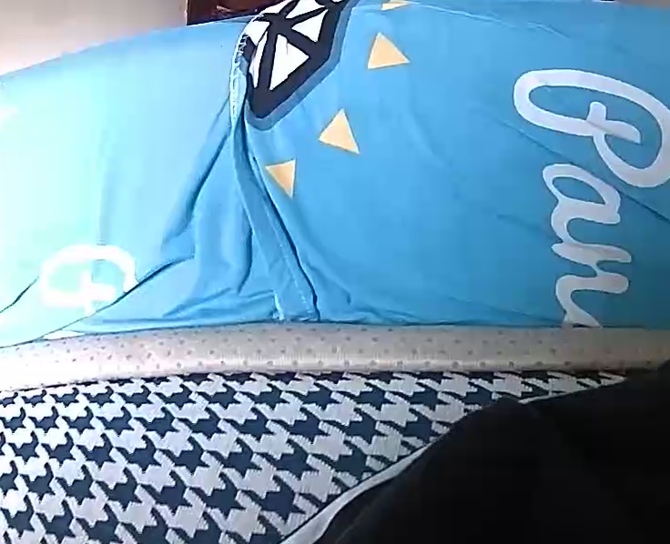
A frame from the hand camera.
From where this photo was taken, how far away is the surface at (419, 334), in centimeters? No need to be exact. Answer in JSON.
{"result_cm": 33}
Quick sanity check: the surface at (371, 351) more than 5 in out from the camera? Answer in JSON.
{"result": true}
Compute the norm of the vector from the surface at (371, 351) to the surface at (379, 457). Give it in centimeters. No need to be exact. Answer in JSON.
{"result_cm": 7}
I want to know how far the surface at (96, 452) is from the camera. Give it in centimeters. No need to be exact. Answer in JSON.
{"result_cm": 30}
